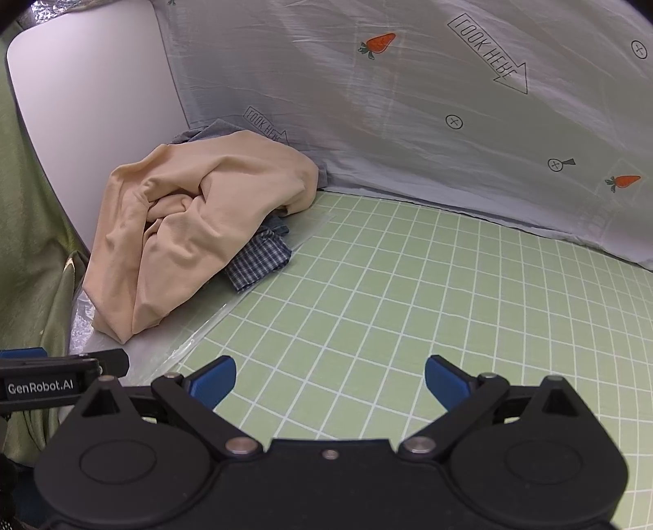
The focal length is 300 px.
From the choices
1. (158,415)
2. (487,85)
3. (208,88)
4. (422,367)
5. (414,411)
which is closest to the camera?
(158,415)

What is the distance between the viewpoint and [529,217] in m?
0.459

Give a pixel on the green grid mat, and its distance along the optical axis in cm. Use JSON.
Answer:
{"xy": [429, 294], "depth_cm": 38.4}

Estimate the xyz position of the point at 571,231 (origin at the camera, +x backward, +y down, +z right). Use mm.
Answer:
(-431, -94, 444)

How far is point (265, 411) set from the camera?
28.8 centimetres

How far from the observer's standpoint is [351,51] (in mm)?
403

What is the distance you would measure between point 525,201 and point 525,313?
9.52 inches

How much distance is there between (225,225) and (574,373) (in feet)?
1.556

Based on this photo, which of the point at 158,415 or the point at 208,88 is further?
the point at 208,88

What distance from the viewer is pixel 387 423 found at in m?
0.269

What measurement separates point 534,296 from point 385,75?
41.7cm

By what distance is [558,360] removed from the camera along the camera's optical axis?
11.05 inches

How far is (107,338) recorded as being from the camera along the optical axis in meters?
0.367

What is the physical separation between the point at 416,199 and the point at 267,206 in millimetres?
285

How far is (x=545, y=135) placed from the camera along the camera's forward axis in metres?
0.348

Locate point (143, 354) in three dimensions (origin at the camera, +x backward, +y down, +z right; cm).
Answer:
(-34.7, 9.9, -25.9)

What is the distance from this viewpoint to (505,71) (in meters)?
0.302
